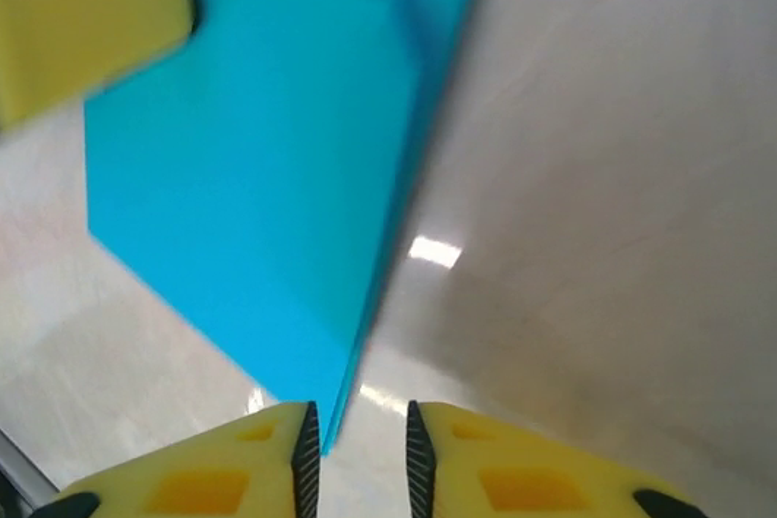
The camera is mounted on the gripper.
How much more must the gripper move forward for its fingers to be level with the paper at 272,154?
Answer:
I'd say 3.4cm.
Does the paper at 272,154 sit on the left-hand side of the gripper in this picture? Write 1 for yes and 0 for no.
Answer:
1
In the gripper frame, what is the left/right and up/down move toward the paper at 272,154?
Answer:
You'd move 1.7cm to the left and 3.5cm up.
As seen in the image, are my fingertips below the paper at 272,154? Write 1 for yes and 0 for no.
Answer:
1.
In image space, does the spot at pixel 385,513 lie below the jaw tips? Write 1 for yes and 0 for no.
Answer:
1.
